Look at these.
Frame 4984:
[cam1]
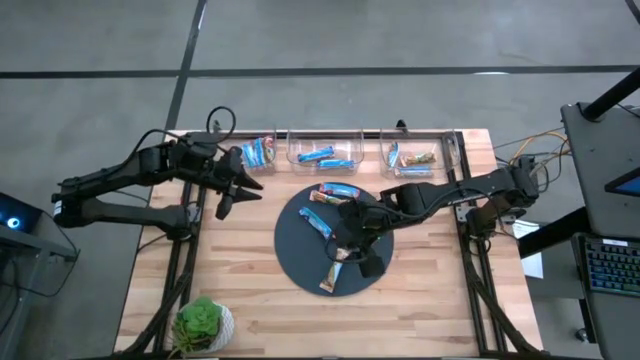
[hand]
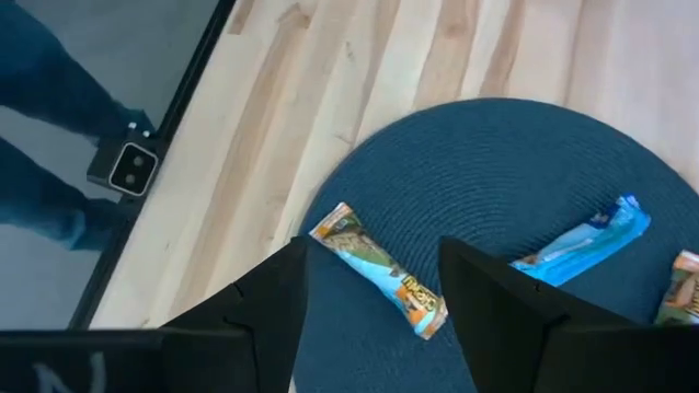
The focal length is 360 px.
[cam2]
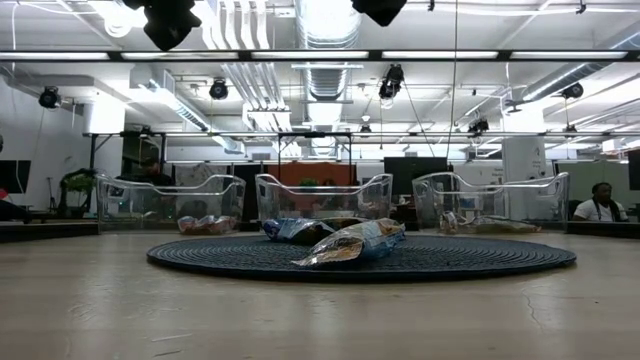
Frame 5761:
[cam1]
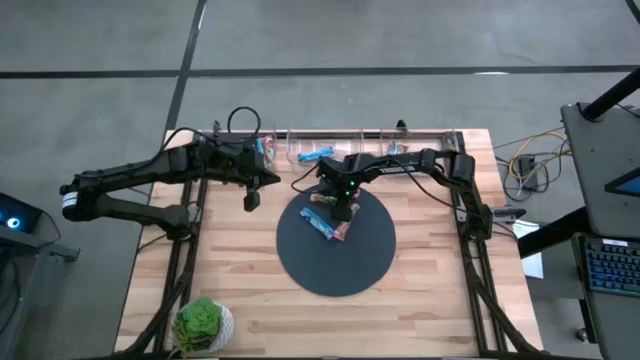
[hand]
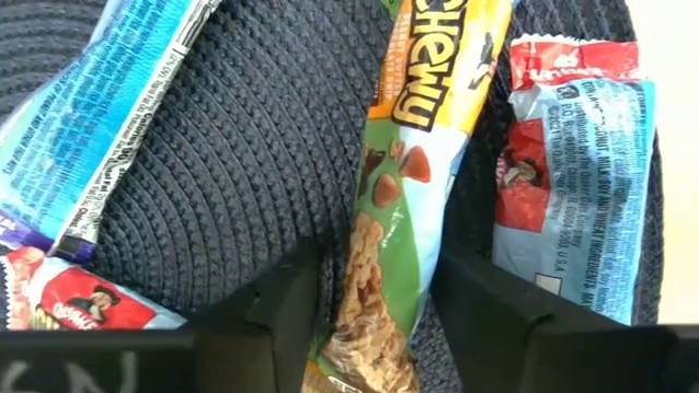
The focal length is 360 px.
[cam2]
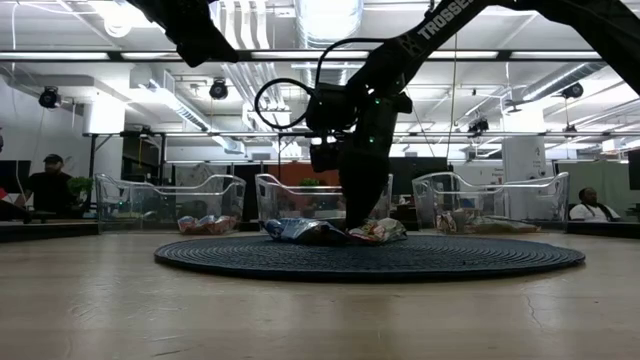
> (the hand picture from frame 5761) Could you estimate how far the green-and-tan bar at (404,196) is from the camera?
76 millimeters
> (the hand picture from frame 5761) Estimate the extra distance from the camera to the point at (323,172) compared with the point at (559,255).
24 millimeters
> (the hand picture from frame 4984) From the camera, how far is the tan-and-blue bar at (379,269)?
292 millimeters
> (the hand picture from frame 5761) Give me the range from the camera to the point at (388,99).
78 millimeters
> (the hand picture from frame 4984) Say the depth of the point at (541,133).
334 millimeters
